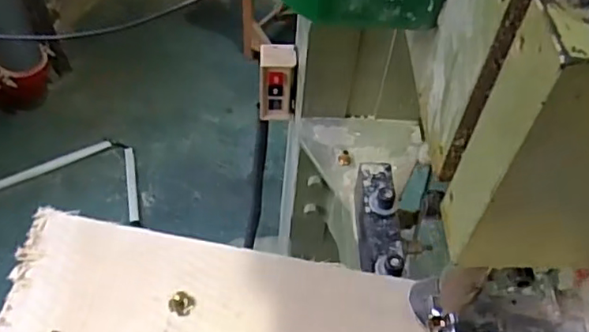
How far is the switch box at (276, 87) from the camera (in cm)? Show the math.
Edges: (278, 44), (277, 120)
Real size ≈ 10.9 cm
Apparent size = √((278 − 277)² + (120 − 44)²) = 76 px
Focal length ≈ 590 px
Distance = focal length × real size / apparent size = 590 × 10.9 / 76 = 84.6 cm
